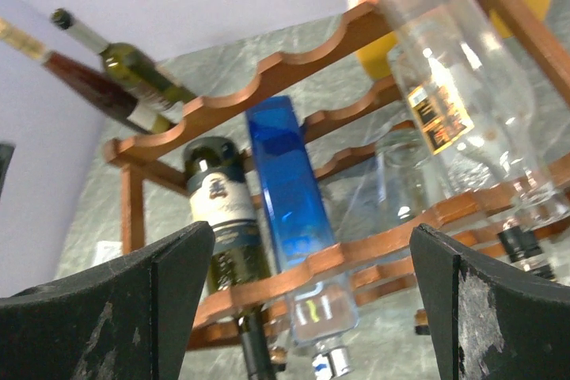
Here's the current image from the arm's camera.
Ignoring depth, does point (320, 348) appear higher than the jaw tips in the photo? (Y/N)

N.

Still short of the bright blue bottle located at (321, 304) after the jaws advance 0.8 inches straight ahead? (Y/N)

Y.

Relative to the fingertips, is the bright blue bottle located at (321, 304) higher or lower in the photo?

Lower.

